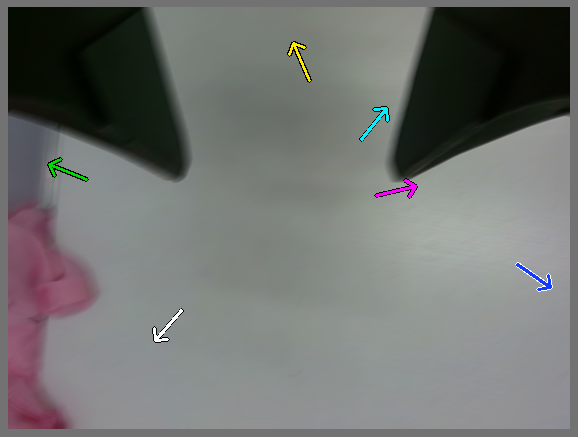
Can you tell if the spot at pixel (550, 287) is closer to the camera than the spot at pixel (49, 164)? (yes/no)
yes
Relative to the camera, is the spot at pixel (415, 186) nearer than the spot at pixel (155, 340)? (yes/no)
yes
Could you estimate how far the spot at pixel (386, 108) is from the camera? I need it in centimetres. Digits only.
28.1
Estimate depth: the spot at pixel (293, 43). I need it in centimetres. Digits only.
29.4
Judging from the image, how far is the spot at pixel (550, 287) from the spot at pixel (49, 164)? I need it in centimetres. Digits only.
47.5
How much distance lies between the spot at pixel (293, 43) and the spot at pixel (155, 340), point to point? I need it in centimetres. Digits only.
30.4
